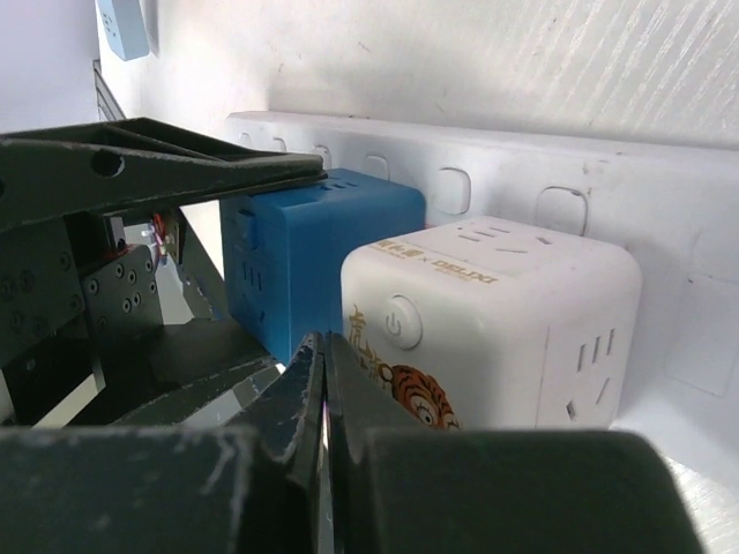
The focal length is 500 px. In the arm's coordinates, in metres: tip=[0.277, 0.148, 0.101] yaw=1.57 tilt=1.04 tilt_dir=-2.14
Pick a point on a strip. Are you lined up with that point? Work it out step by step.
Strip: pixel (718, 231)
Spot straight below the gripper: (508, 278)
Offset right in the picture ≈ 0.070 m
Offset up in the picture ≈ 0.041 m
Picture right, in the arm's axes = (cos(yaw), sin(yaw)) = (cos(1.57), sin(1.57)) = (0.001, 1.000)
Picture up, in the arm's axes = (-sin(yaw), cos(yaw)) = (-1.000, 0.001)
Move = offset right * picture right + offset up * picture up = 0.070 * (0.001, 1.000) + 0.041 * (-1.000, 0.001) = (-0.041, 0.070) m
New position = tip + move = (0.277, 0.148) + (-0.041, 0.070) = (0.236, 0.218) m
Distance to move = sqrt((-0.041)^2 + 0.070^2) = 0.081 m
Lined up (within 0.02 m)? 0.081 >= 0.02, so no
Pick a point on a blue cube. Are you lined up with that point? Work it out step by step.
Blue cube: pixel (327, 254)
Spot straight below the gripper: (508, 278)
Offset right in the picture ≈ -0.022 m
Offset up in the picture ≈ 0.018 m
Picture right, in the arm's axes = (cos(yaw), sin(yaw)) = (cos(1.57), sin(1.57)) = (0.001, 1.000)
Picture up, in the arm's axes = (-sin(yaw), cos(yaw)) = (-1.000, 0.001)
Move = offset right * picture right + offset up * picture up = -0.022 * (0.001, 1.000) + 0.018 * (-1.000, 0.001) = (-0.018, -0.022) m
New position = tip + move = (0.277, 0.148) + (-0.018, -0.022) = (0.259, 0.126) m
Distance to move = sqrt((-0.018)^2 + (-0.022)^2) = 0.028 m
Lined up (within 0.02 m)? 0.028 >= 0.02, so no
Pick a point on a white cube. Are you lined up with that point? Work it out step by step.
White cube: pixel (489, 313)
Spot straight below the gripper: (508, 278)
Offset right in the picture ≈ 0.050 m, after correcting for the viewing angle (in raw pixels, the point is left of the landing spot)
Offset up in the picture ≈ 0.028 m, after correcting for the viewing angle (in raw pixels, the point is below the landing spot)
Picture right, in the arm's axes = (cos(yaw), sin(yaw)) = (cos(1.57), sin(1.57)) = (0.001, 1.000)
Picture up, in the arm's axes = (-sin(yaw), cos(yaw)) = (-1.000, 0.001)
Move = offset right * picture right + offset up * picture up = 0.050 * (0.001, 1.000) + 0.028 * (-1.000, 0.001) = (-0.028, 0.050) m
New position = tip + move = (0.277, 0.148) + (-0.028, 0.050) = (0.249, 0.198) m
Distance to move = sqrt((-0.028)^2 + 0.050^2) = 0.057 m
Lined up (within 0.02 m)? 0.057 >= 0.02, so no
